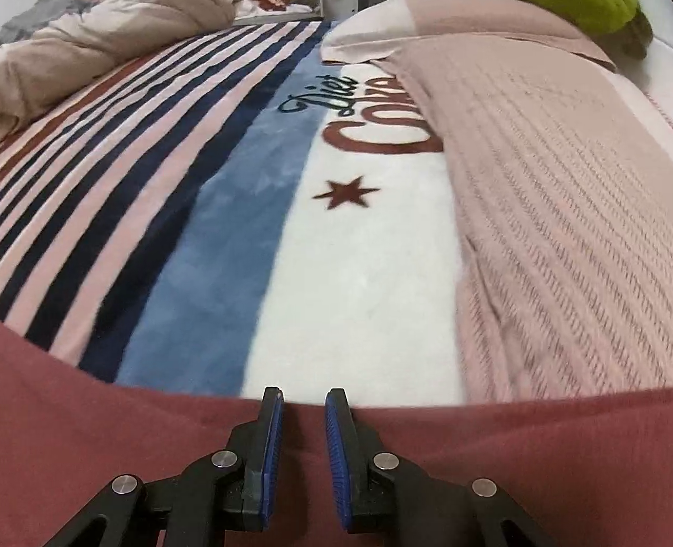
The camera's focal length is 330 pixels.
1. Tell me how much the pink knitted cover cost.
Can't tell from the photo.
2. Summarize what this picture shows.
A black two-fingered gripper is held over a bed with a red cloth in front, a striped blanket with lettering and a star, a pink knitted cover and a pillow.
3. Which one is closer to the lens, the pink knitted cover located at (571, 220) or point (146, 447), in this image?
point (146, 447)
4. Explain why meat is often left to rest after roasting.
Resting lets the juices settle back into the meat, so fewer run out when it is cut.
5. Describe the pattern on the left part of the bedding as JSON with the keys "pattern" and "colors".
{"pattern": "stripes", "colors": ["dark navy", "pale pink"]}
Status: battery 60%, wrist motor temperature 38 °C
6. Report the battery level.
60%
